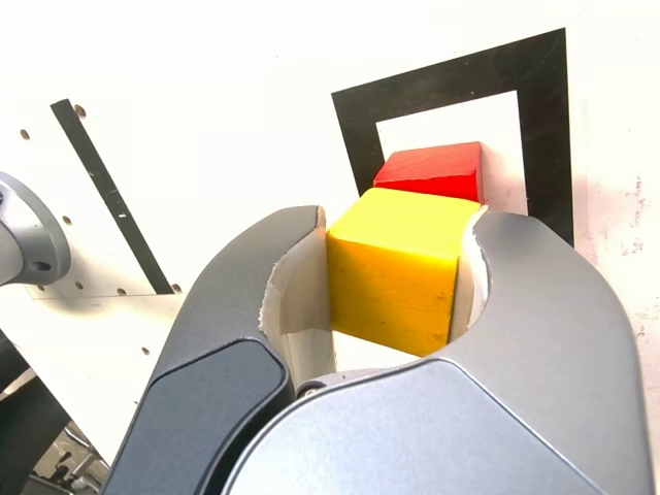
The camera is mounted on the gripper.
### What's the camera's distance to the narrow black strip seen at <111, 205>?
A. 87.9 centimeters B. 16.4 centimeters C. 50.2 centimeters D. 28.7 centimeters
D

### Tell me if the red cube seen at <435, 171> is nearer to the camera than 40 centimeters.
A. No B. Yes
B

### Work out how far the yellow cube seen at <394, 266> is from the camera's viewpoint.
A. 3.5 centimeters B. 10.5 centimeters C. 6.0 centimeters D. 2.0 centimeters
B

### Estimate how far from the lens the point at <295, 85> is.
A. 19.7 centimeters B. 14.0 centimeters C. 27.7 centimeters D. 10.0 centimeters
A

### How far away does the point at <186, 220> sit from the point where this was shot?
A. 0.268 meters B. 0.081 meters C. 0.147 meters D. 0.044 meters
A

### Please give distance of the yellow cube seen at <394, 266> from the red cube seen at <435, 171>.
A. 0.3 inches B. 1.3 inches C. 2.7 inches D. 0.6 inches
C

